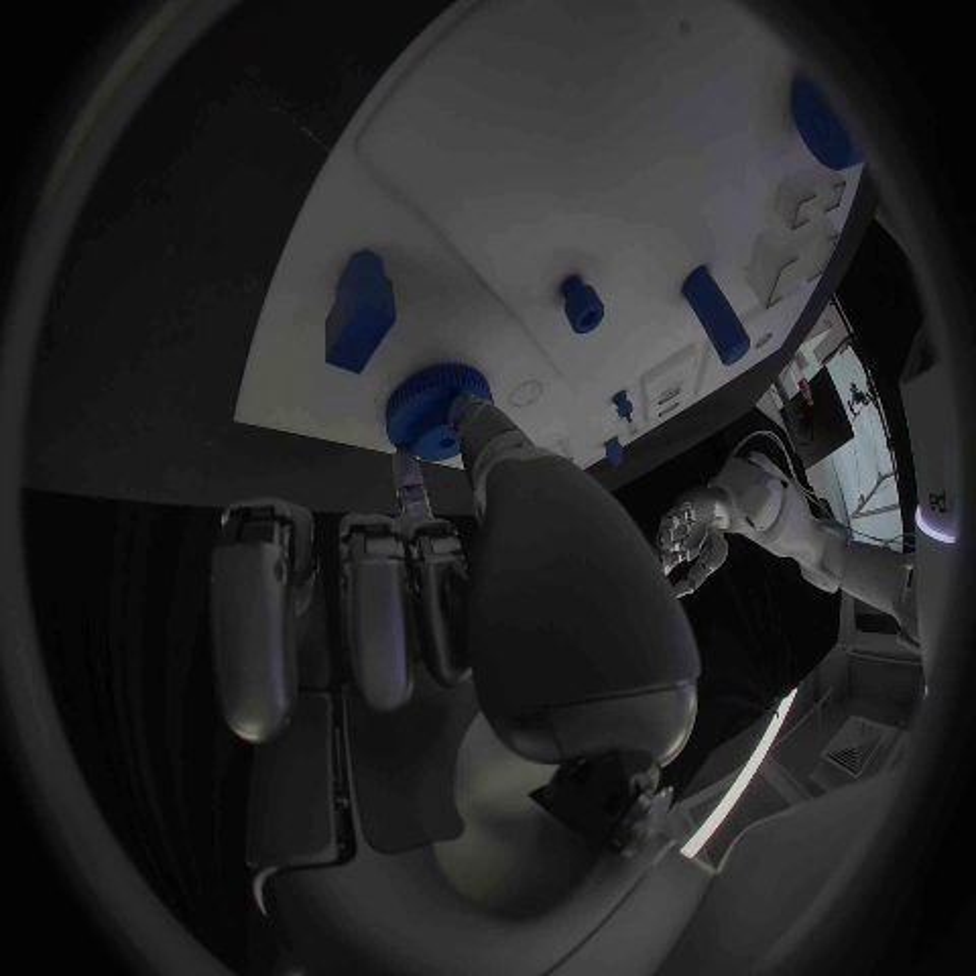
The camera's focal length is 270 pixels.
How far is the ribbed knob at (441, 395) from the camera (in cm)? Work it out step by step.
True size ≈ 4.9 cm
Edge pixels: (406, 450), (462, 365)
Size in pixels = √((462 − 406)² + (450 − 365)²) = 102 px
Depth = focal length × true size / size in pixels = 270 × 4.9 / 102 = 13.0 cm
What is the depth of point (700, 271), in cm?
8.5
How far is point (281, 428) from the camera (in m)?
0.117
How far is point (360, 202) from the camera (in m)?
0.057
